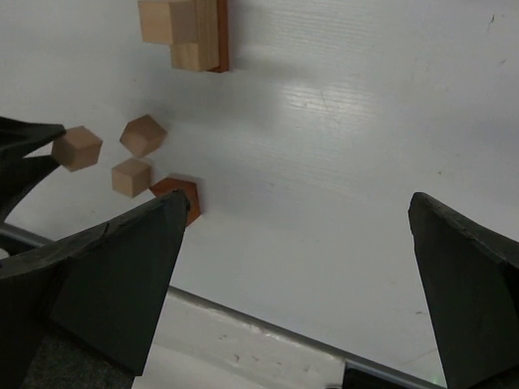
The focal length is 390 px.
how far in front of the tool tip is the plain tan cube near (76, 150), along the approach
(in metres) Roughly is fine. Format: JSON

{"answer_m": 0.15}

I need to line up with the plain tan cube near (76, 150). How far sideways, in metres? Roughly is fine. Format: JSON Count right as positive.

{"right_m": -0.21}

